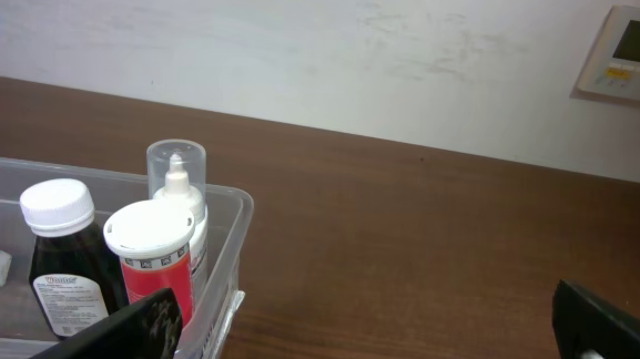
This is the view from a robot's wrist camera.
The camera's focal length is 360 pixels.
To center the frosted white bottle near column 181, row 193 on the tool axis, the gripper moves 9.7 centimetres left and 2.2 centimetres down.
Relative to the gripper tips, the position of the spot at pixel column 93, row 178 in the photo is higher.
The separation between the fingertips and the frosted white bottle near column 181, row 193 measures 14.6 centimetres.
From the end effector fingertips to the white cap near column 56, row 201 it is 18.4 centimetres.
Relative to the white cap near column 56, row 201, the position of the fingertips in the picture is lower.
